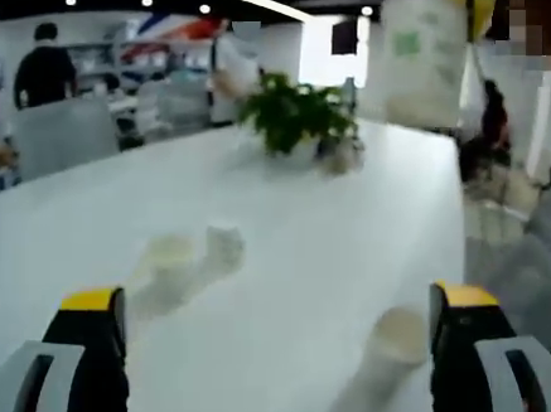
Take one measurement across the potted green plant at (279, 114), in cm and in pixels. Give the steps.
Physical size ≈ 35.1 cm
Edges: (240, 114), (347, 114)
Size in pixels = 347 − 240 = 107 px
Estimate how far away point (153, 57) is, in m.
4.663
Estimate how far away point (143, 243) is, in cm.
47.5
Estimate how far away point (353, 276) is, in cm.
42.0
